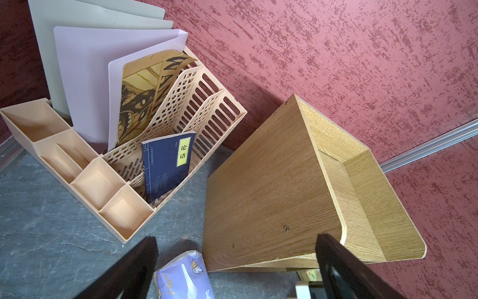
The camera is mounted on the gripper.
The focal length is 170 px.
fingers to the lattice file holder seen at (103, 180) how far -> around 439 millimetres
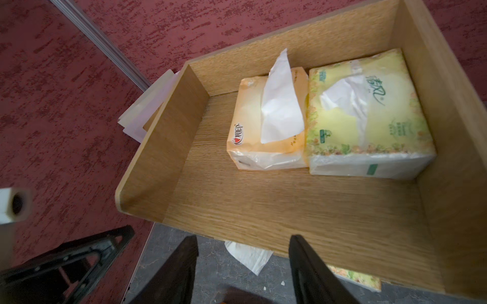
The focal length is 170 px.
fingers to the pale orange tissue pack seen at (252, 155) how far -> around 118 millimetres
